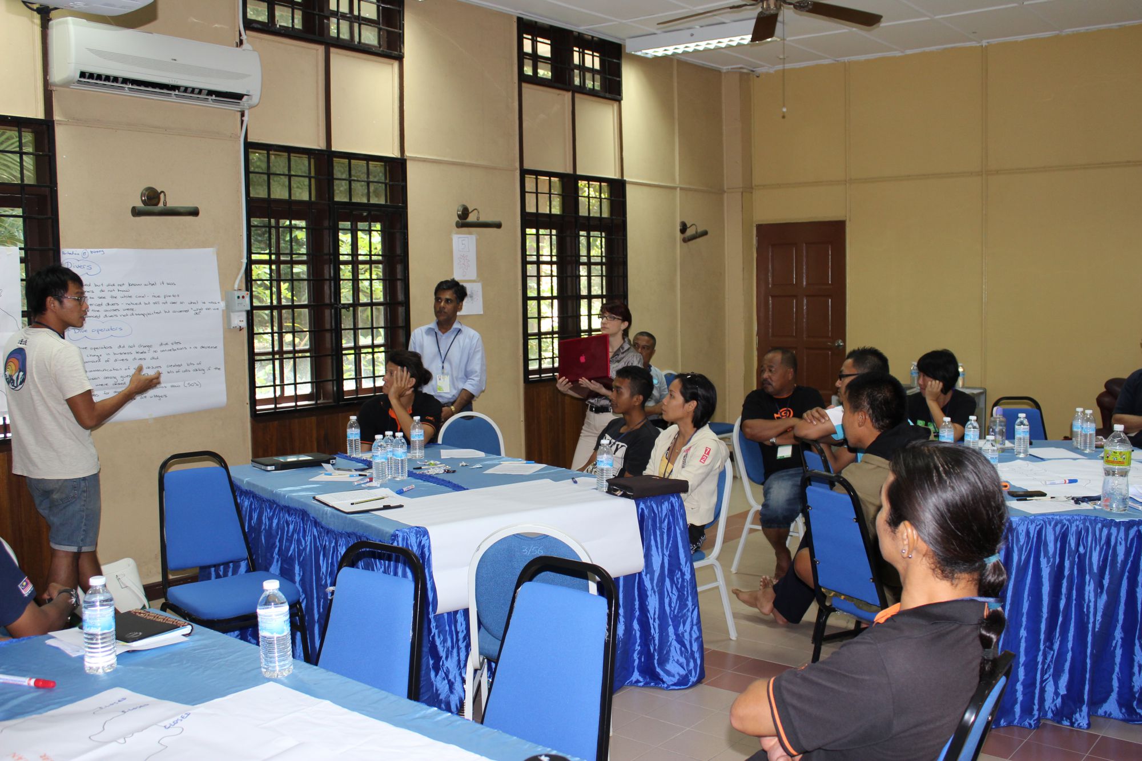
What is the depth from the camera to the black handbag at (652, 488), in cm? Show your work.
Edges: (606, 490), (688, 482)
Real size across the view ≈ 33.3 cm
Apparent size = √((688 − 606)² + (490 − 482)²) = 82 px
Focal length ≈ 950 px
Distance = focal length × real size ÷ apparent size = 950 × 33.3 ÷ 82 = 385.8 cm
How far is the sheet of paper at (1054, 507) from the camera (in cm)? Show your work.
Edges: (1009, 506), (1091, 506)
Real size across the view ≈ 32.7 cm
Apparent size = 1091 − 1009 = 82 px
Distance = focal length × real size ÷ apparent size = 950 × 32.7 ÷ 82 = 378.8 cm
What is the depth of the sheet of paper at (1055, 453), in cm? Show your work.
Edges: (1030, 449), (1087, 459)
Real size across the view ≈ 30.4 cm
Apparent size = √((1087 − 1030)² + (459 − 449)²) = 58 px
Distance = focal length × real size ÷ apparent size = 950 × 30.4 ÷ 58 = 497.9 cm
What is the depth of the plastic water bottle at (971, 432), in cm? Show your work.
Edges: (972, 415), (972, 447)
Real size across the view ≈ 17.0 cm
Apparent size = 447 − 415 = 32 px
Distance = focal length × real size ÷ apparent size = 950 × 17.0 ÷ 32 = 504.7 cm
